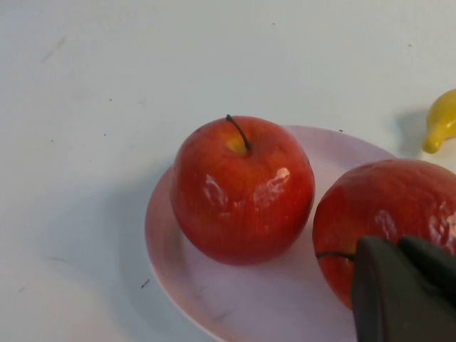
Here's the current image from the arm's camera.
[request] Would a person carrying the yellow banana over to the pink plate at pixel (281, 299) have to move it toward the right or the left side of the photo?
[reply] left
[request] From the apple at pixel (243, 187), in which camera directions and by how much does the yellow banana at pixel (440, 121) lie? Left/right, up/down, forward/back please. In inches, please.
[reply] right 6, up 2, forward 5
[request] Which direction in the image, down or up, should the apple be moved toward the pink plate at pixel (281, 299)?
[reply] down
